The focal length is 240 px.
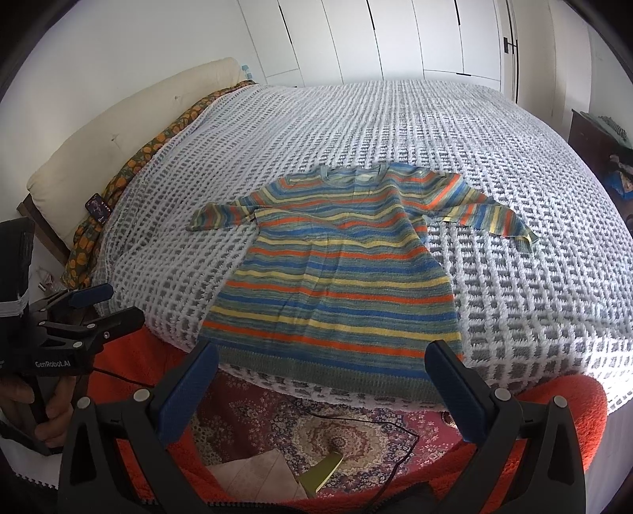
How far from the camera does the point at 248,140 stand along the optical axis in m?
0.880

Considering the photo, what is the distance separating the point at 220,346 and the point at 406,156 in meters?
0.605

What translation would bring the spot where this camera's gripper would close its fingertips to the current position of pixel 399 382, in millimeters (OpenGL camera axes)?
(91, -92, -123)

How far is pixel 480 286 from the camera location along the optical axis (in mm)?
302

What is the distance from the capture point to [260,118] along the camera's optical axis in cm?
100.1

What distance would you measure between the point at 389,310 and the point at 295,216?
0.887 feet

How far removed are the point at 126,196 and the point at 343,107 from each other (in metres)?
1.001

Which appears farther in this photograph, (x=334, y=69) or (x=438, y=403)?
(x=334, y=69)

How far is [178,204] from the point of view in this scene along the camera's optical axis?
0.674 meters

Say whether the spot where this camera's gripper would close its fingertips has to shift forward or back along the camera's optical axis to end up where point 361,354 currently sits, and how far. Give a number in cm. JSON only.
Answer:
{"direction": "forward", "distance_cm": 15.3}

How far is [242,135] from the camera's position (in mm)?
908

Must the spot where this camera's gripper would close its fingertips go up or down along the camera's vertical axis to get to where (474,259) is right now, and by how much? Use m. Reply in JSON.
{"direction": "up", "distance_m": 0.057}

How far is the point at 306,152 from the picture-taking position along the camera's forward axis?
2.284 feet

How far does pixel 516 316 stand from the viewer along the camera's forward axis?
0.822 ft

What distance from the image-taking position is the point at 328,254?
40.7cm

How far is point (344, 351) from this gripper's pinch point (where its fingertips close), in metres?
0.176

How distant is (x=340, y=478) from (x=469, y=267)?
0.667 meters

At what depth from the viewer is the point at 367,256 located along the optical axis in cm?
38.4

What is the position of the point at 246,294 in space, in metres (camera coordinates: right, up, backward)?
(-0.122, -0.037, -0.387)

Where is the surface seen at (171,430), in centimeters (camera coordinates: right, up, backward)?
(-5.6, -5.9, -6.4)

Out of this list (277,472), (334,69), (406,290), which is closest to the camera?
(277,472)

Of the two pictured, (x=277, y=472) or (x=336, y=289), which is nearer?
(x=277, y=472)

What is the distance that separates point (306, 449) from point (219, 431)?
32.2cm

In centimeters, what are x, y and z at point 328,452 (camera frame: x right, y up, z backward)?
(2.4, -53.9, -58.7)

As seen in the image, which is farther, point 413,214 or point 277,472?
point 413,214

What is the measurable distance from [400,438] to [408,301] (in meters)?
0.527

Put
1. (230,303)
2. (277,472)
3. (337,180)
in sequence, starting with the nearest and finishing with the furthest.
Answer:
(277,472) < (230,303) < (337,180)
